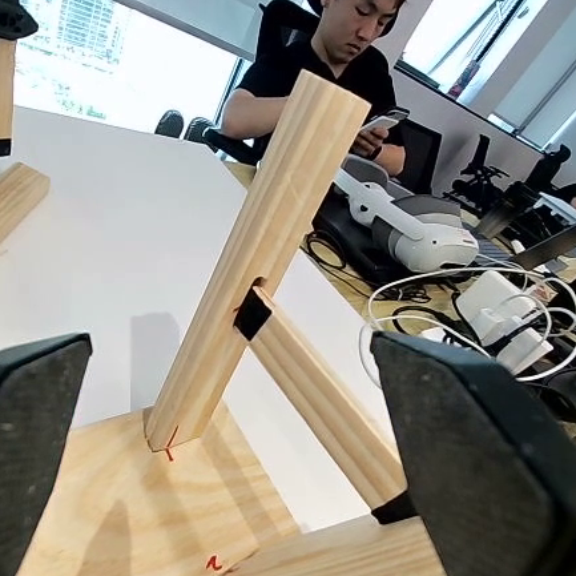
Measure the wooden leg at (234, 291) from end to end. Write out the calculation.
Actual size ≈ 21.2 cm
Edge pixels: (155, 450), (337, 86)
Apparent size = sqrt((337 - 155)^2 + (450 - 86)^2) = 407 px
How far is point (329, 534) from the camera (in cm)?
18.0
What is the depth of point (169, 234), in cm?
47.1
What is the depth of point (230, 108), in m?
1.078
